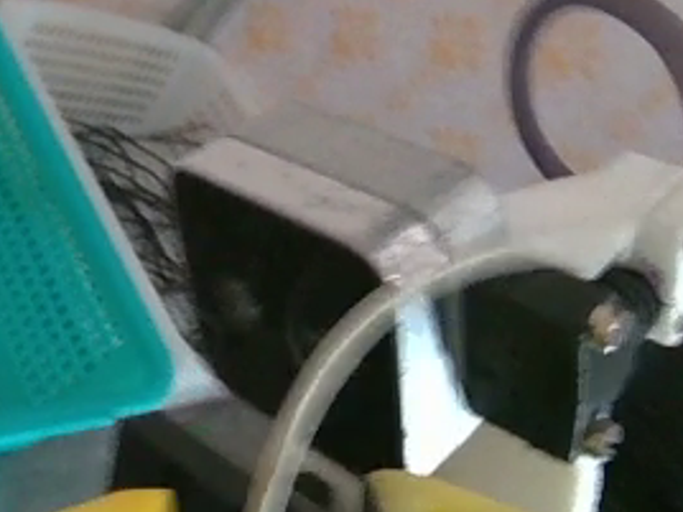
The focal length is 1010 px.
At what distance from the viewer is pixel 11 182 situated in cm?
65.6

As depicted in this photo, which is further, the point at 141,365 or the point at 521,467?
the point at 141,365

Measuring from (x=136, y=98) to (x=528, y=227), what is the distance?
80.1cm

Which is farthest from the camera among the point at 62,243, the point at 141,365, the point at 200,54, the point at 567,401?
the point at 200,54

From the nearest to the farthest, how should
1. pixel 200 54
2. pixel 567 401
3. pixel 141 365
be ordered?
pixel 567 401 → pixel 141 365 → pixel 200 54

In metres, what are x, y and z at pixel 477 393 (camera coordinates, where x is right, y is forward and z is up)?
(0.017, 0.131, -0.017)

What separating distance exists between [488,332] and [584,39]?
25.96 inches

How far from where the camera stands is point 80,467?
2.088 ft

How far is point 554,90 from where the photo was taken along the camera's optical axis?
0.757 meters

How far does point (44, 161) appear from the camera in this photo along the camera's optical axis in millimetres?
645

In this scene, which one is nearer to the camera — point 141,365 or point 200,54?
point 141,365

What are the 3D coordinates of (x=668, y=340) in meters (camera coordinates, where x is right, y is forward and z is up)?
(0.043, 0.138, -0.011)

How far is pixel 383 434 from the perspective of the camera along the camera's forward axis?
134 millimetres

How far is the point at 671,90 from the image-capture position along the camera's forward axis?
712 millimetres

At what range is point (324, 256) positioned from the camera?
124mm

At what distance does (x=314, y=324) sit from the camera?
13.2cm

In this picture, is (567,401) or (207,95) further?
(207,95)

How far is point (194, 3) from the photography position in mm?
901

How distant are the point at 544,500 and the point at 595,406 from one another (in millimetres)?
18

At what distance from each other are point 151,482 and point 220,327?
0.039m

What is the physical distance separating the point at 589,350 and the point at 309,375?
0.035m

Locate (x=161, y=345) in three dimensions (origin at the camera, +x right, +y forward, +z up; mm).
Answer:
(-107, 595, -52)

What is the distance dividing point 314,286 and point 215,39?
32.64 inches
